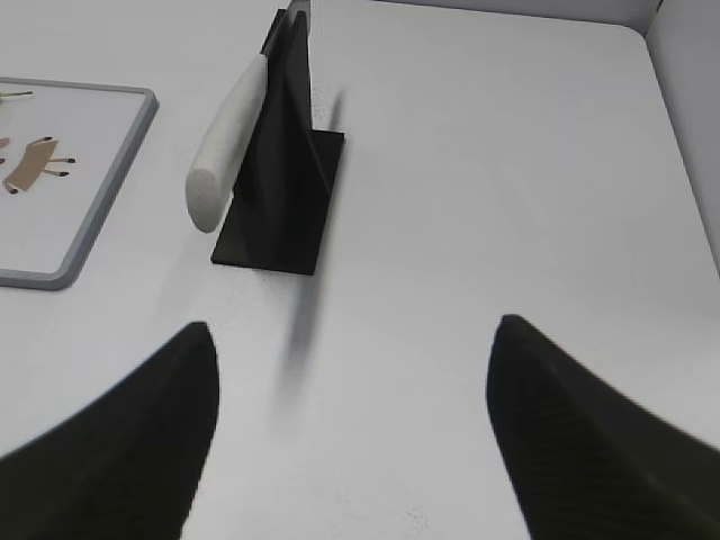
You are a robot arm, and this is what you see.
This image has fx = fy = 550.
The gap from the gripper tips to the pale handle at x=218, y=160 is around 7.7 in.
